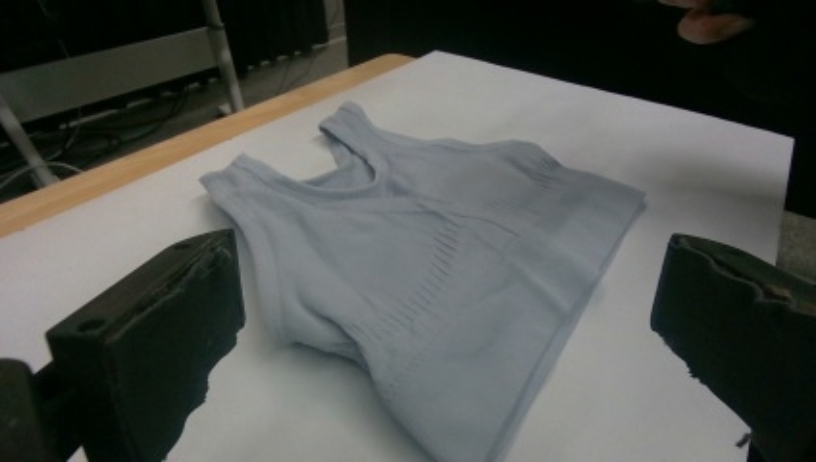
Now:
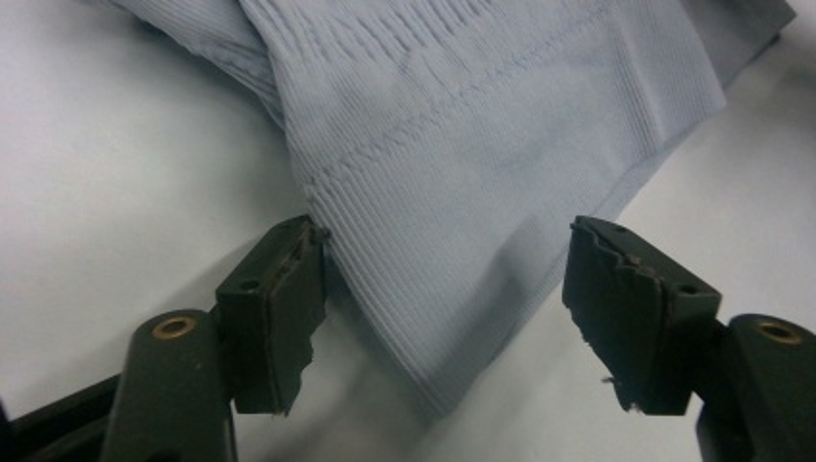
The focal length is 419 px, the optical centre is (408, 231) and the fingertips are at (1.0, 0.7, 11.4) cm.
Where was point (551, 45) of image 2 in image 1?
[479, 289]
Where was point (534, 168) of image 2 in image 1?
[492, 350]
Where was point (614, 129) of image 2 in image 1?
[536, 313]
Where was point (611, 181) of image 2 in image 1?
[545, 340]
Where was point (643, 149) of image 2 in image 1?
[559, 316]
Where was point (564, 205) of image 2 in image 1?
[516, 364]
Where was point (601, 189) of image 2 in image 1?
[540, 347]
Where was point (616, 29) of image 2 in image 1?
[514, 265]
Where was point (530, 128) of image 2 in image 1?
[481, 333]
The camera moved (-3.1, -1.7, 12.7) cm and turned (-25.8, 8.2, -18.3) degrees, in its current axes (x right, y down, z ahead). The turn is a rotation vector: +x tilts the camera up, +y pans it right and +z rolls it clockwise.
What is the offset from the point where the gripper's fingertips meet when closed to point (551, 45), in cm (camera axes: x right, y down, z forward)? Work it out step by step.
In image 1: (479, 289)
Lens distortion: small
Corrected for the turn = (479, 289) rotated by (25.8, -8.2, 18.3) degrees = (428, 110)
Parallax in x = 428 − 551 = -123 px
Pixels from centre = 428 − 408 = 20 px
Depth = (focal length × move right − pixels from centre × move ahead) / parallax = (419 × (-3.1) − 20 × 12.7) / (-123) = (-1298.9 − 254) / (-123) = -1552.9 / (-123) = 12.6 cm
Right of the camera = (x − centre x) × depth / focal length = (551 − 408) × 12.6 / 419 = 4.3 cm
Down from the camera = (y − centre y) × depth / focal length = (45 − 231) × 12.6 / 419 = -5.6 cm
From the fingertips = (right, down, depth) − fingertips = (4.3, -5.6, 12.6) − (1.0, 0.7, 11.4) = (3.3, -6.3, 1.2) cm
Between the fingers? no
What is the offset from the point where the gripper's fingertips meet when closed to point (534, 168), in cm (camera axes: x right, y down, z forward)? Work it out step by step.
In image 1: (492, 350)
Lens distortion: small
Corrected for the turn = (492, 350) rotated by (25.8, -8.2, 18.3) degrees = (419, 170)
Parallax in x = 419 − 534 = -115 px
Pixels from centre = 419 − 408 = 11 px
Depth = (focal length × move right − pixels from centre × move ahead) / parallax = (419 × (-3.1) − 11 × 12.7) / (-115) = (-1298.9 − 139.7) / (-115) = -1438.6 / (-115) = 12.5 cm
Right of the camera = (x − centre x) × depth / focal length = (534 − 408) × 12.5 / 419 = 3.8 cm
Down from the camera = (y − centre y) × depth / focal length = (168 − 231) × 12.5 / 419 = -1.9 cm
From the fingertips = (right, down, depth) − fingertips = (3.8, -1.9, 12.5) − (1.0, 0.7, 11.4) = (2.8, -2.6, 1.1) cm
Between the fingers? no
